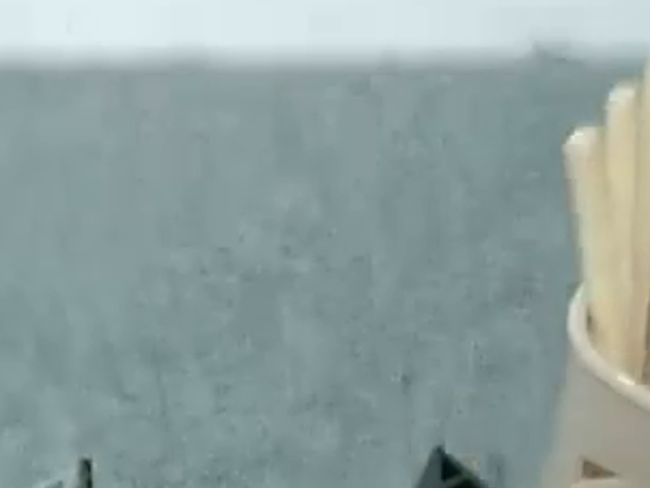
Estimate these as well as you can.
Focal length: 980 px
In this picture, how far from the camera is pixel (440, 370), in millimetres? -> 374
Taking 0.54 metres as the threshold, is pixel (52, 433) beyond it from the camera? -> Nope.
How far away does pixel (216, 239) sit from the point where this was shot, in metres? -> 0.412
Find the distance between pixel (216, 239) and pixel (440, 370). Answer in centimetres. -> 10.8
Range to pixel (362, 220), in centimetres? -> 43.1
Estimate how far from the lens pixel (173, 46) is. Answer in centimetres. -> 57.2
